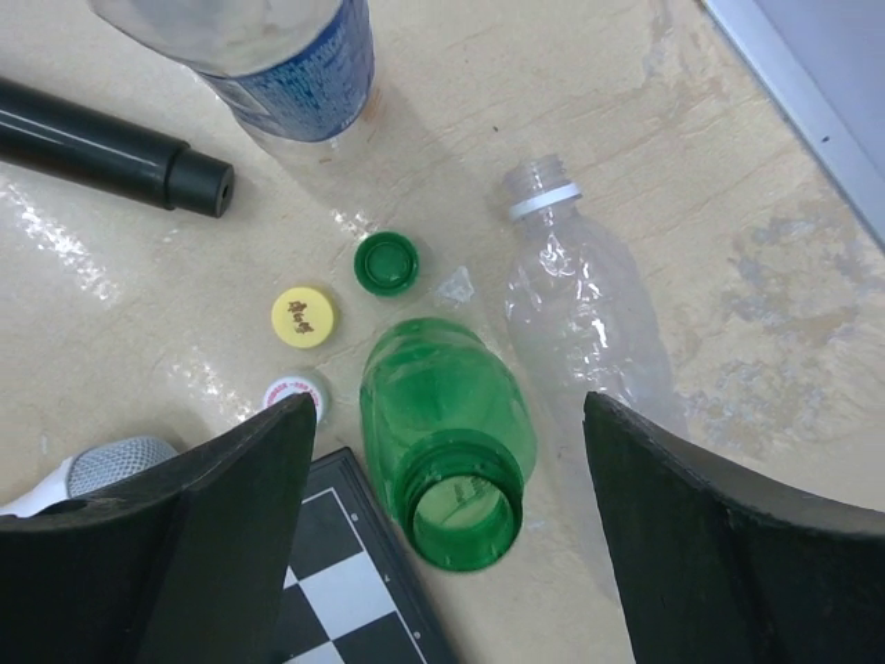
(1) If I put my fingers on the right side of the green bottle seen at (447,422), from the camera's view, are they between the green bottle seen at (447,422) and the white cap seen at (299,381)?
Solution: no
(2) After a quarter turn clockwise, is the green bottle seen at (447,422) above or below the white cap seen at (299,381)?
Solution: below
(3) If fog creeps into the image from the bottom edge, which of the green bottle seen at (447,422) or the green cap seen at (385,263) is swallowed first?
Solution: the green bottle
(4) Which is nearer to bumping into the bottom border of the picture: the green cap seen at (385,263) or the green bottle seen at (447,422)?
Solution: the green bottle
